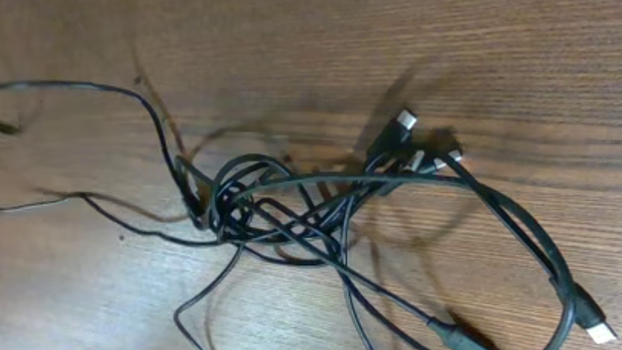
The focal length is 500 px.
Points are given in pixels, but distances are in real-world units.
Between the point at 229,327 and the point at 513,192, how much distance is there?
22.9 centimetres

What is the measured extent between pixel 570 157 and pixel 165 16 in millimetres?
238

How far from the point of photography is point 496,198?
0.227 meters

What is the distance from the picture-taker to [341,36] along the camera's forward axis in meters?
0.252

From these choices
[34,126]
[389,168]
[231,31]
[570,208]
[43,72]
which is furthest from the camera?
[34,126]

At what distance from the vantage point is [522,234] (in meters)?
0.224

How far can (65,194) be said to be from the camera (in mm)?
419

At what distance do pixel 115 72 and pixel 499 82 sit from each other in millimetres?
249

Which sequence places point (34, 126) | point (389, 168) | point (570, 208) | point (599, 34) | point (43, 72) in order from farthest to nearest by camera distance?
point (34, 126) > point (43, 72) > point (389, 168) > point (570, 208) > point (599, 34)

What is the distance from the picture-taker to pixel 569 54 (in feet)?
0.663

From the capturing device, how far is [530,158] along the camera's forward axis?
0.724ft

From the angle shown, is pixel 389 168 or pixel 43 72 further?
pixel 43 72

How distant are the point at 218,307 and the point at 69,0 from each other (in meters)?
0.234

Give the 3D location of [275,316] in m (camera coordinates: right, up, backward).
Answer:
(-0.024, -0.096, -0.334)

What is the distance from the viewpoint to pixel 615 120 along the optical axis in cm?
19.9

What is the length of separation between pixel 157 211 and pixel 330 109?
0.546 ft

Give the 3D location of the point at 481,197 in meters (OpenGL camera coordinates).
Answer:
(0.080, -0.011, -0.230)

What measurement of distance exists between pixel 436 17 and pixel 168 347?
331mm

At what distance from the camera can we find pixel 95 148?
379 millimetres

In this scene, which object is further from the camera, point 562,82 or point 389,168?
point 389,168

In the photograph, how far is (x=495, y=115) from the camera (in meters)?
0.224

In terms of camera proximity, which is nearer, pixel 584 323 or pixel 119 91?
pixel 584 323

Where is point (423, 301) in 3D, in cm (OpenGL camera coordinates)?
(6.2, -7.0, -27.1)
